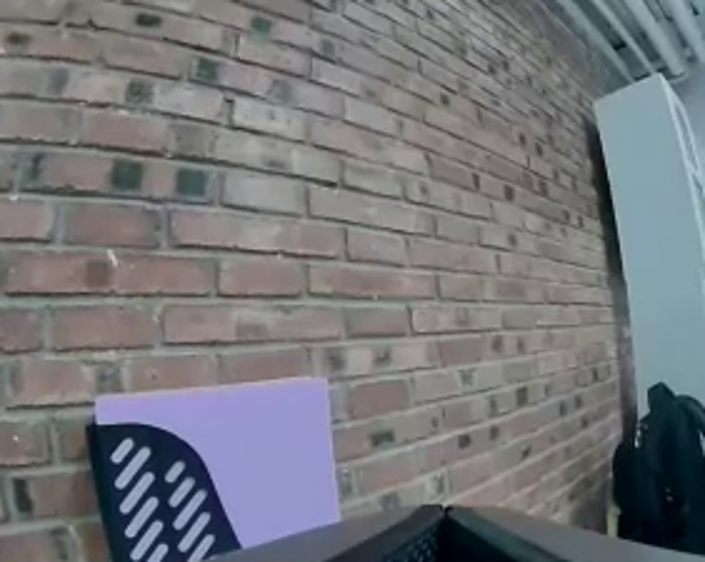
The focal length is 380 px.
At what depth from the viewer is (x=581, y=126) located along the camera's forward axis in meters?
1.148

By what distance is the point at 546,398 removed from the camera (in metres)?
0.773

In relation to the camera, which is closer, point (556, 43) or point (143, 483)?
point (143, 483)

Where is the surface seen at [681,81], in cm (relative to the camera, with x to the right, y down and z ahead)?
(188.3, -130.6, 160.3)

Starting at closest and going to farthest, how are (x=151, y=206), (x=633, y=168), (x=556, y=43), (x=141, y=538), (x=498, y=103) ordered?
(x=141, y=538) → (x=151, y=206) → (x=498, y=103) → (x=633, y=168) → (x=556, y=43)

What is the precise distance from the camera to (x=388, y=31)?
716 millimetres

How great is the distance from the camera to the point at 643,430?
2.050 feet

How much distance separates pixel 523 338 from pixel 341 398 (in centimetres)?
46.1

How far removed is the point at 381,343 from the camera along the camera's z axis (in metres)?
0.581

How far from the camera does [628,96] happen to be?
3.243 ft

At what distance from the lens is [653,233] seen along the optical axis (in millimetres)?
905

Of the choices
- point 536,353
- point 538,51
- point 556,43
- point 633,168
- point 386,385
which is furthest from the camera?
point 556,43

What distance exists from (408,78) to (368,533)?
800 millimetres

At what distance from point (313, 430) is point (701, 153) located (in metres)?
1.868

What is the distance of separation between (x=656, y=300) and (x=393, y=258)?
2.863ft

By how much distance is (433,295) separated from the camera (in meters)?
0.652

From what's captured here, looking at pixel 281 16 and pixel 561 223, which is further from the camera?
pixel 561 223

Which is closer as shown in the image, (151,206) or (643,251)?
(151,206)

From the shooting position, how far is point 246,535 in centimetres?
35.0

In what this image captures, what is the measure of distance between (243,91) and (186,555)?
0.582 metres

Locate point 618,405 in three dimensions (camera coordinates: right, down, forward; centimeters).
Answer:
(85.0, 40.5, 97.4)

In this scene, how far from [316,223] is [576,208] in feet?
2.818

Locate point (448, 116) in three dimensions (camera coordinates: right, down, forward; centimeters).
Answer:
(19.1, -35.7, 76.1)
